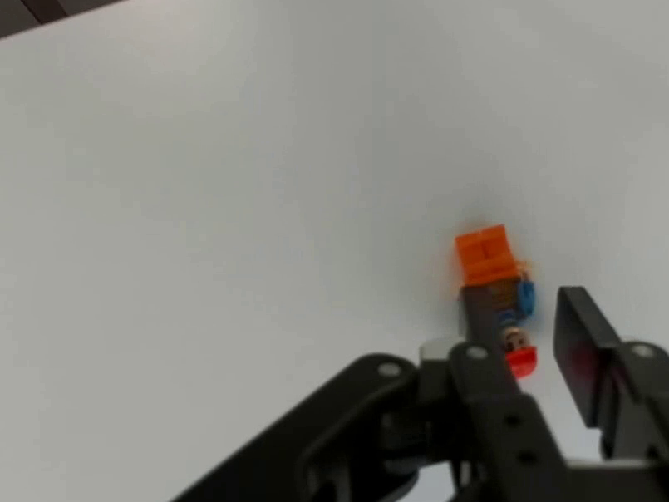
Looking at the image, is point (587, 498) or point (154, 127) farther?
point (154, 127)

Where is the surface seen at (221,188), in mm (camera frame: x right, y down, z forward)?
(-35, -20, 201)

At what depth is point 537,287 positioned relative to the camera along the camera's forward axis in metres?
0.179

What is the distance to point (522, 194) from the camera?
18.7cm

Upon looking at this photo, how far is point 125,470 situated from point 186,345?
0.038m

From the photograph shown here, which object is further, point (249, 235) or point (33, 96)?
point (33, 96)

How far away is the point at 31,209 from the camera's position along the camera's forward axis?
0.681 ft

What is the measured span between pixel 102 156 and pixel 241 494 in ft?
0.490

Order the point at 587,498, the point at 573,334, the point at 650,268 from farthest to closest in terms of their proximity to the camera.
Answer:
the point at 650,268
the point at 573,334
the point at 587,498

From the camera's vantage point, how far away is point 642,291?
17.4 centimetres

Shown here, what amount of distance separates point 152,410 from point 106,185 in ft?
0.239

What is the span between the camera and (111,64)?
0.218m

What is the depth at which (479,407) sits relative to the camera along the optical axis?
9.8 centimetres

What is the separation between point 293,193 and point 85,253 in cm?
6.7

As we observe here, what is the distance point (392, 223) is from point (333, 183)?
2.3 centimetres

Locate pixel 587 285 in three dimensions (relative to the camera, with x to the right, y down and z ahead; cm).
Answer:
(7.7, 1.1, 17.7)

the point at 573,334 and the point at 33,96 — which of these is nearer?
the point at 573,334

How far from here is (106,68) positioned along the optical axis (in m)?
0.218

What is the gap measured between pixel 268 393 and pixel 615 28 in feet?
0.540

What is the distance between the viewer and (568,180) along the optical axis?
0.186 m

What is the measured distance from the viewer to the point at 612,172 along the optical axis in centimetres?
18.5

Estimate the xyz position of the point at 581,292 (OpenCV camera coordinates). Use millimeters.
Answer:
(65, 11, 154)

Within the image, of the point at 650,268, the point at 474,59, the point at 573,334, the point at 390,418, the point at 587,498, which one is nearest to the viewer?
the point at 587,498
